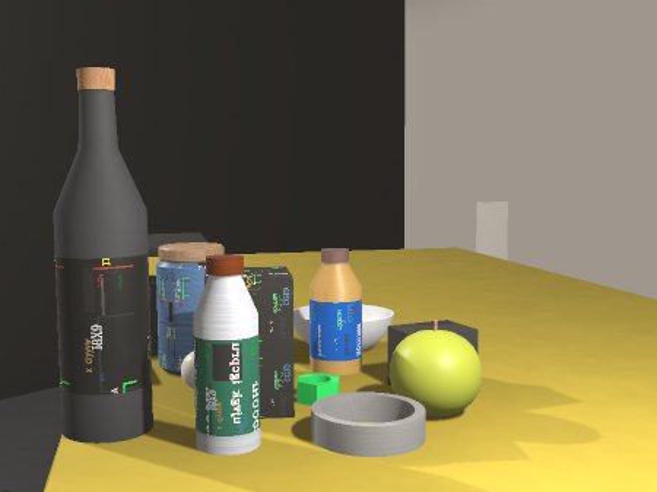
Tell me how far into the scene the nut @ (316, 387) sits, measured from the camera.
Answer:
approximately 73.4 cm
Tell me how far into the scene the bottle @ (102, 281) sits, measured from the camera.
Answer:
approximately 62.2 cm
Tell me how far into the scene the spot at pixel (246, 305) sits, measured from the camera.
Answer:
approximately 61.2 cm
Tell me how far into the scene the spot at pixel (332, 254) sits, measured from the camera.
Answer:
approximately 84.7 cm
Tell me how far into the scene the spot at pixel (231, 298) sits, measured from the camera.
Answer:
approximately 60.6 cm
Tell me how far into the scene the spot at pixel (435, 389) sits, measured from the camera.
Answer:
approximately 67.7 cm
